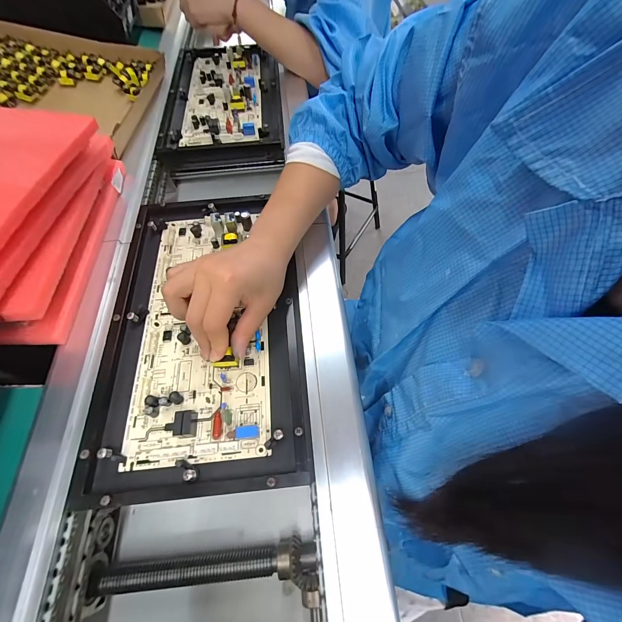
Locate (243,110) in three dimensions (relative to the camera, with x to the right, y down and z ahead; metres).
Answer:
(-0.114, -0.338, 0.519)

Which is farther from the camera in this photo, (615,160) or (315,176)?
(315,176)

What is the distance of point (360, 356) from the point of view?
0.35m

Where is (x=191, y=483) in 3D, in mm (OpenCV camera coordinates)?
(-97, 140, 250)

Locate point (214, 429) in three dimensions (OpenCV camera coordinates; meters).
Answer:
(-0.083, 0.102, 0.265)

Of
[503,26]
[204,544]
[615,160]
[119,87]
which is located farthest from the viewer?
[119,87]

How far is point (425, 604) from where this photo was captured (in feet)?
1.23

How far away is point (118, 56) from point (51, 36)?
0.11 metres

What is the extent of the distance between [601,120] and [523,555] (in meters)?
0.23

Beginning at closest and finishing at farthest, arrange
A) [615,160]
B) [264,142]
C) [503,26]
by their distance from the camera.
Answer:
[615,160] < [503,26] < [264,142]

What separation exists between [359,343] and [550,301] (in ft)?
0.68

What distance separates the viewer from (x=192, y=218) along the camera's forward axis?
40.3 cm

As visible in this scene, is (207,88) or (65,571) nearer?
(65,571)

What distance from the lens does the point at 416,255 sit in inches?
9.46

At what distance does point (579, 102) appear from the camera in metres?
0.15

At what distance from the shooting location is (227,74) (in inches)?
22.86

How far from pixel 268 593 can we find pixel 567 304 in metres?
0.36

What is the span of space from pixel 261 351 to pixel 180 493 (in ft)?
0.44

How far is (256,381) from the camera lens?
0.30 metres

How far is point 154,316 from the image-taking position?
0.33 metres

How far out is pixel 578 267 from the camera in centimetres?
14.8

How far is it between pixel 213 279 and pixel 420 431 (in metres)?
0.20

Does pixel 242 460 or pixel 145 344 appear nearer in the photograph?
pixel 242 460
